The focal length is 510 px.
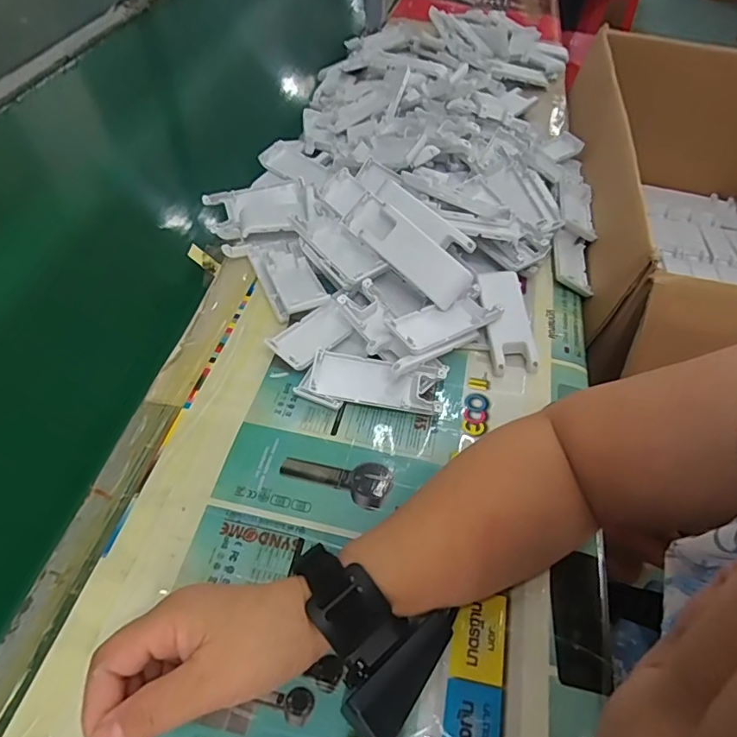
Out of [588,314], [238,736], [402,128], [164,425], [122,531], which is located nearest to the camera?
[238,736]

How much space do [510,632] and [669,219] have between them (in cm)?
76.8

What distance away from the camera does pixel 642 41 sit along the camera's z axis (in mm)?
724

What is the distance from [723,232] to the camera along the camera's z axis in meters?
0.797

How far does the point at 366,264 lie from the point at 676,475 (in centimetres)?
29.6

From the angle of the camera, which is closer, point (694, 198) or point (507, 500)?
point (507, 500)

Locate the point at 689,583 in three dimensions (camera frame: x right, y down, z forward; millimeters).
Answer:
(150, 100, 229)

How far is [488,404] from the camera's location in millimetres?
413

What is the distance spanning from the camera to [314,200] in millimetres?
510

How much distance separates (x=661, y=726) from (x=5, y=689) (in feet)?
1.127

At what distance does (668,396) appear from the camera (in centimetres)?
25.5

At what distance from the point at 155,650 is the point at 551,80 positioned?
2.944 feet

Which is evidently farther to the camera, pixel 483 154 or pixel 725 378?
pixel 483 154

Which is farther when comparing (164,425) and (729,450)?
(164,425)

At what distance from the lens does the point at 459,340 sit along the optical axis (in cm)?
42.3

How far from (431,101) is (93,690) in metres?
0.622

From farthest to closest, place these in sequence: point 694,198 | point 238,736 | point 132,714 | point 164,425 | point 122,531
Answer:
point 694,198 → point 164,425 → point 122,531 → point 238,736 → point 132,714

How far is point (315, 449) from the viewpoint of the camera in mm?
379

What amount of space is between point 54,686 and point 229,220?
416 millimetres

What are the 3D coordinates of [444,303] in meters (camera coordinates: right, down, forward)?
(0.066, -0.056, 0.437)

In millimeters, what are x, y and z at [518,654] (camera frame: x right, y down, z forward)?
(90, 173, 300)

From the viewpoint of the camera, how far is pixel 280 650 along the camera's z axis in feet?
0.802

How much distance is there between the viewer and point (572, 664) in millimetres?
295
